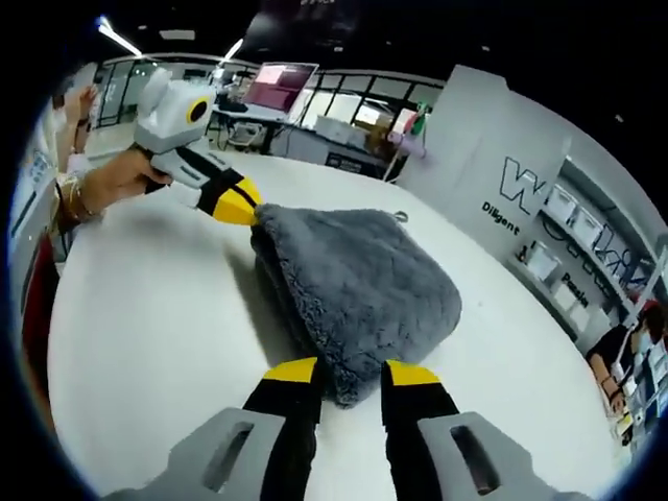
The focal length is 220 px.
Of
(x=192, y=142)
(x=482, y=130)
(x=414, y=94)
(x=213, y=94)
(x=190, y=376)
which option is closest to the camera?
(x=190, y=376)

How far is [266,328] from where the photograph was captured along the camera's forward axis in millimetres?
174

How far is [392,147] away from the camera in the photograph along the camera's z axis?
260.0 centimetres

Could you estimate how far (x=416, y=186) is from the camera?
2570 mm

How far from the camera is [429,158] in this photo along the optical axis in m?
2.384

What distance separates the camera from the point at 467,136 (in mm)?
2040

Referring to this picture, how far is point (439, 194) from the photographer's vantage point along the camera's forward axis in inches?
95.98

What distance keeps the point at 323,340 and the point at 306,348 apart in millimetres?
32

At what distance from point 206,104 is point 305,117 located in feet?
20.177

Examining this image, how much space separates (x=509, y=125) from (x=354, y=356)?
291.6 cm

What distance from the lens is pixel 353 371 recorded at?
5.06 inches

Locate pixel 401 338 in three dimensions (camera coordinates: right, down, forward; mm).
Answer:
(41, 58, 154)

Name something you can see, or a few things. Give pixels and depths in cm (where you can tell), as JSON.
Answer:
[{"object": "round white table", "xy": [146, 313]}, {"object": "grey fluffy towel", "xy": [360, 287], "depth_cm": 17.0}]

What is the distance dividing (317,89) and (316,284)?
251.52 inches

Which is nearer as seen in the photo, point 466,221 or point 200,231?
point 200,231

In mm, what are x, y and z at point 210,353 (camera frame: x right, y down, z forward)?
(-101, 69, 131)

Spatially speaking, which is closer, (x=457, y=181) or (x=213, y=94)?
(x=213, y=94)

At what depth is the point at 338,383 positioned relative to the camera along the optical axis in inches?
4.87
